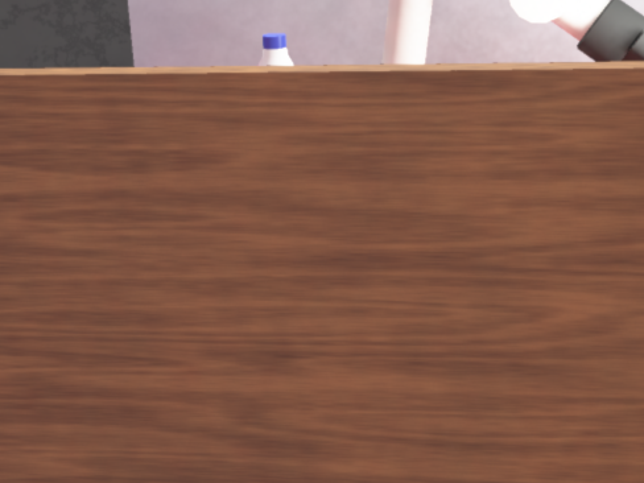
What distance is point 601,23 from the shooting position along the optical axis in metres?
1.072

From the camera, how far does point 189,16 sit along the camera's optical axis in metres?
1.542

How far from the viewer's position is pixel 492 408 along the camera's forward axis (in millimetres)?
557

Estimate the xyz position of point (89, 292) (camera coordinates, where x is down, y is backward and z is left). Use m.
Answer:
(0.030, -0.561, 0.138)

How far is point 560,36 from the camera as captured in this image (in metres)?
1.483

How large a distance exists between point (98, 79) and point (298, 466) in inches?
10.28

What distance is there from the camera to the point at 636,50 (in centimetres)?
105.5

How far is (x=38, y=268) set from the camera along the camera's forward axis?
56.0 cm

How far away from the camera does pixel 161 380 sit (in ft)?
1.892

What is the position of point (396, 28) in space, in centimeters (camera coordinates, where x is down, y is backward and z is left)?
(-26.9, -118.5, -9.4)

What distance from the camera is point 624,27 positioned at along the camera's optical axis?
1.068 metres

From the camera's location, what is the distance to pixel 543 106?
19.32 inches

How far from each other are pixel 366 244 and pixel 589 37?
2.185 feet

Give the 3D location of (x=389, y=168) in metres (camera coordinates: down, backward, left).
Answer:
(-0.040, -0.512, -0.037)
